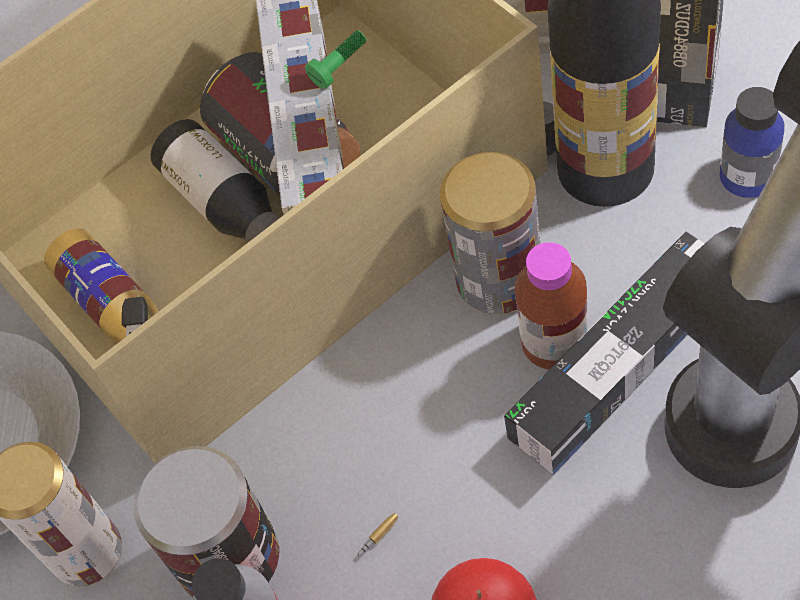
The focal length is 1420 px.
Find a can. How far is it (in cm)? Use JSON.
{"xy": [489, 227], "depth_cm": 96.4}
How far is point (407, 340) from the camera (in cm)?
106.5
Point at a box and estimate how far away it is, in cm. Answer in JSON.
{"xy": [298, 99], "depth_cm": 104.5}
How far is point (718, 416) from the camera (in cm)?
92.8
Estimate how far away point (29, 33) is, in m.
1.276
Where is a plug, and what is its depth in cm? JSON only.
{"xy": [379, 532], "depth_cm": 98.3}
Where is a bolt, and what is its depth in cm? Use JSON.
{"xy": [334, 60], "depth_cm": 103.8}
